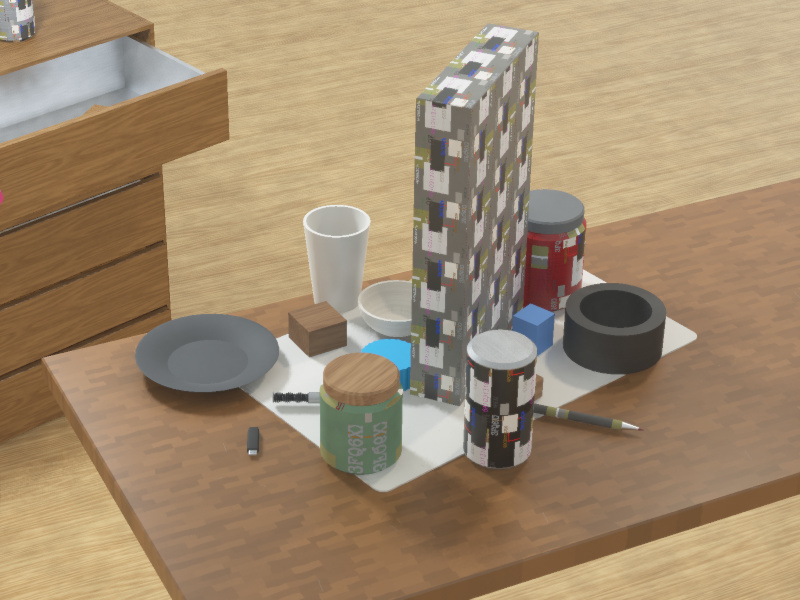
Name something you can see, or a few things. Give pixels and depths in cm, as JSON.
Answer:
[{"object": "plate", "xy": [207, 352], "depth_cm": 192.0}]

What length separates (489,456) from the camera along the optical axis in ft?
5.734

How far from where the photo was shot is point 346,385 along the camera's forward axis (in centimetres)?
170.9

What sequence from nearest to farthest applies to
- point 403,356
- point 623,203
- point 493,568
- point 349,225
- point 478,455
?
1. point 493,568
2. point 478,455
3. point 403,356
4. point 349,225
5. point 623,203

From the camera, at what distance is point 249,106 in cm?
409.6

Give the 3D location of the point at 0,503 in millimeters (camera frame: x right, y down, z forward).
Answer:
(-622, 317, 2860)

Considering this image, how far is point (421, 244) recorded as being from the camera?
1770 mm

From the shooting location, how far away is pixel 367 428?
1714mm

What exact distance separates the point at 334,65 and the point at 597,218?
911 millimetres

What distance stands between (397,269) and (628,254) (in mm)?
1398

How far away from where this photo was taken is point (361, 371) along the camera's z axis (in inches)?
68.08

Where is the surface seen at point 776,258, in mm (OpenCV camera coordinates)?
(434, -48, 2117)

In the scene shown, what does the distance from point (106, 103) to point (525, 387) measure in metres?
1.381

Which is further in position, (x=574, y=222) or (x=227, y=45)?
(x=227, y=45)

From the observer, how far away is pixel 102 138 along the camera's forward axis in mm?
2632

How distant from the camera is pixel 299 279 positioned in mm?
3455

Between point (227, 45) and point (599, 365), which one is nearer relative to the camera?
point (599, 365)

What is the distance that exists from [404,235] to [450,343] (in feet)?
5.902
